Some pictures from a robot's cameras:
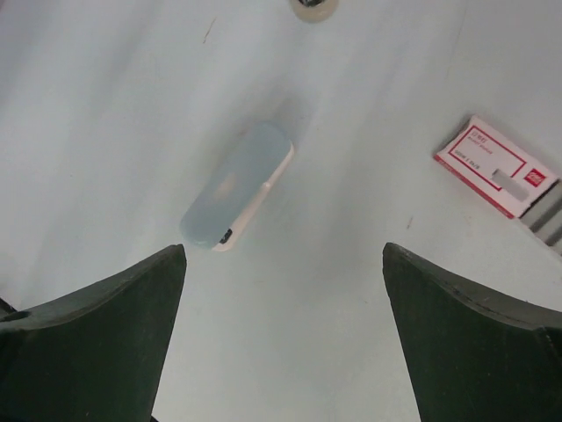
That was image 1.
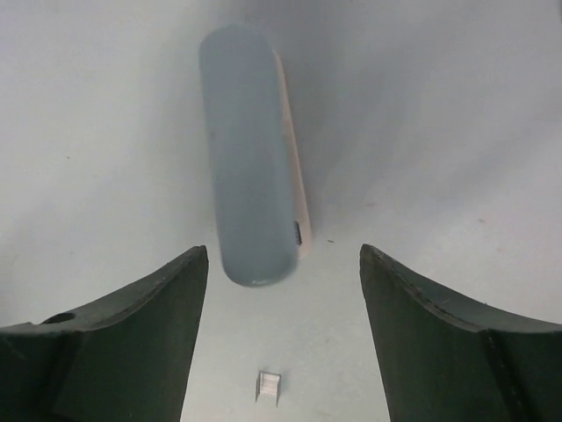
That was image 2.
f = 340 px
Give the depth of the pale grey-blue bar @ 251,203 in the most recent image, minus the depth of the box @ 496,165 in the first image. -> -4 inches
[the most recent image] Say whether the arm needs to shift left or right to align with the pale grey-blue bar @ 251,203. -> left
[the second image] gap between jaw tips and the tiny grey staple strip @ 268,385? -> 4 inches
